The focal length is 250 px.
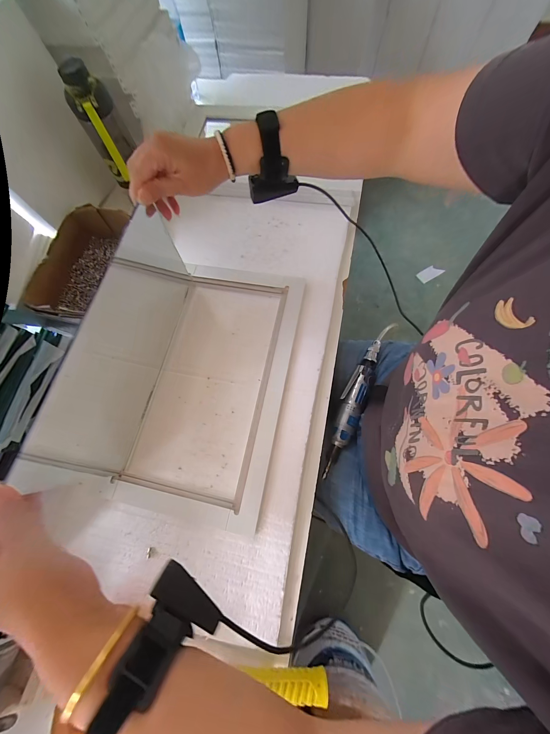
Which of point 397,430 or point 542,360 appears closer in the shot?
point 542,360

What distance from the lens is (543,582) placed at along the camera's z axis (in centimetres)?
13.0

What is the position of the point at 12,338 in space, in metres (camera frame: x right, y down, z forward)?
(-0.343, -0.037, 0.333)

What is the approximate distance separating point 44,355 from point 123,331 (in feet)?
0.38

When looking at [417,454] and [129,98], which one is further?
[129,98]

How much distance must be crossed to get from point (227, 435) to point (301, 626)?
1.01 meters

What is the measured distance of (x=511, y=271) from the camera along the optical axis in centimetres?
20.0

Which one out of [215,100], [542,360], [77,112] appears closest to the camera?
[542,360]

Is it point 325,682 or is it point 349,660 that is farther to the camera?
point 349,660

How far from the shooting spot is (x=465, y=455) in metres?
0.19

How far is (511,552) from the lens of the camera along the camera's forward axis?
14.6cm

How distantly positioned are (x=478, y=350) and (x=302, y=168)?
0.995 ft

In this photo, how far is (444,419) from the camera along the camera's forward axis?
21.9cm

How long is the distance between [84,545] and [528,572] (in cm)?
49.5

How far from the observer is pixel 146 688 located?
0.18 m

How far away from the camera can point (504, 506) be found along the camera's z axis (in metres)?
0.15

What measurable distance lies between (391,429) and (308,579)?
1077mm

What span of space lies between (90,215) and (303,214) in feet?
1.48

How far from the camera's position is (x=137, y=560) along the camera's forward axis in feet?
1.17

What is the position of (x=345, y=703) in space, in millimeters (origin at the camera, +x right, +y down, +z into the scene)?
(163, 777, 587)

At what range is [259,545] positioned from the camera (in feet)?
1.15

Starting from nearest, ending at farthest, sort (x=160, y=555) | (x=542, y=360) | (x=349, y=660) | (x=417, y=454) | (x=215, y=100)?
(x=542, y=360) < (x=417, y=454) < (x=160, y=555) < (x=349, y=660) < (x=215, y=100)

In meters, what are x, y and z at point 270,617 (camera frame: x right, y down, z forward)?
(-0.006, 0.321, 0.327)
